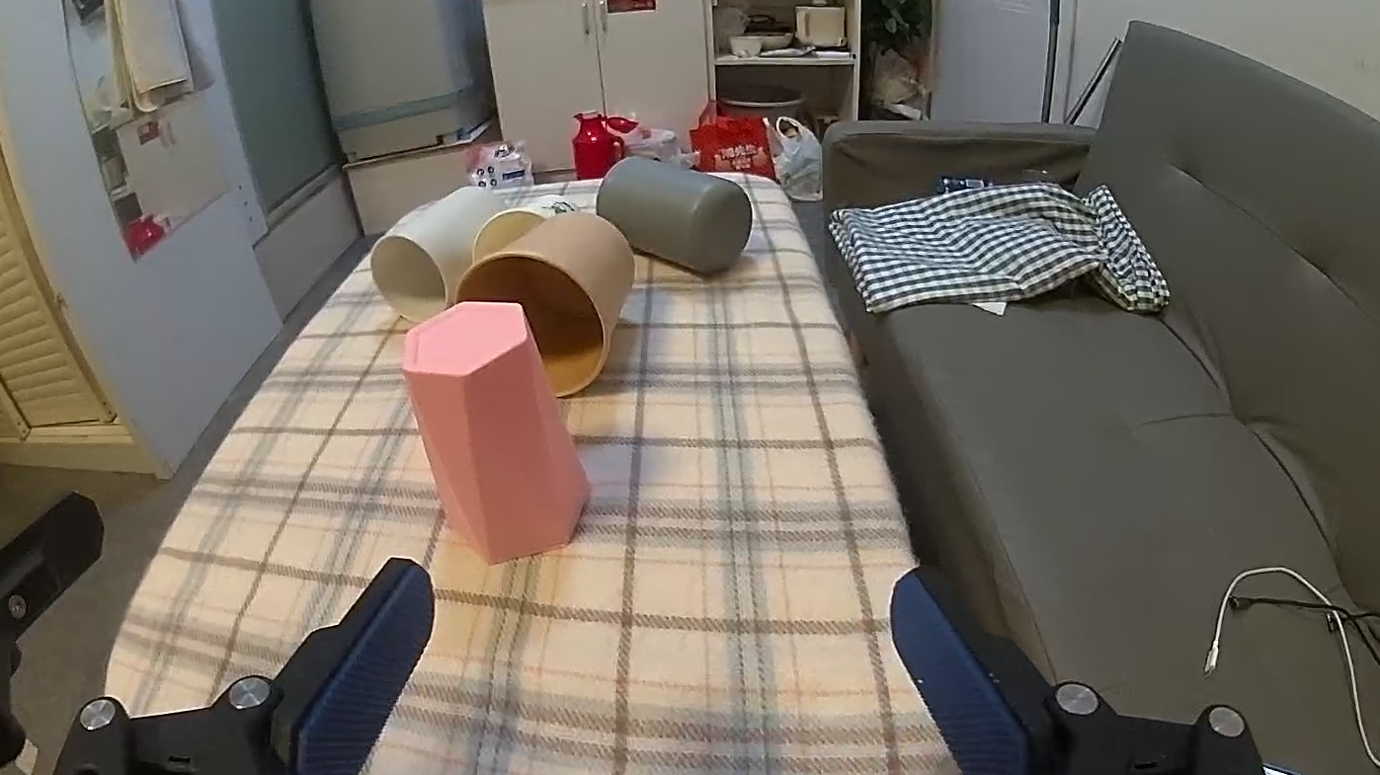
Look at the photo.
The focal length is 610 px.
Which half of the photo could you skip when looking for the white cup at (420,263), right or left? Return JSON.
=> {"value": "right"}
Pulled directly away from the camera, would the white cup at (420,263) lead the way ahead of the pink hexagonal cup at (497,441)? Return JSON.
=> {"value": "yes"}
